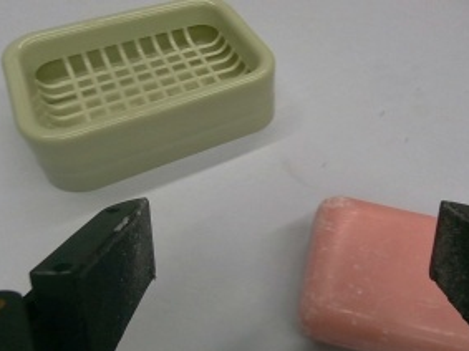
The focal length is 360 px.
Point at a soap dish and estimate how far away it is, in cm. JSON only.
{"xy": [141, 85], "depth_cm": 18.8}
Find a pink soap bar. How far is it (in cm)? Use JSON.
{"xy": [377, 310], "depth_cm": 11.7}
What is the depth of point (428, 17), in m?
0.27
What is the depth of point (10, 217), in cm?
16.0
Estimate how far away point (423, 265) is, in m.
0.13
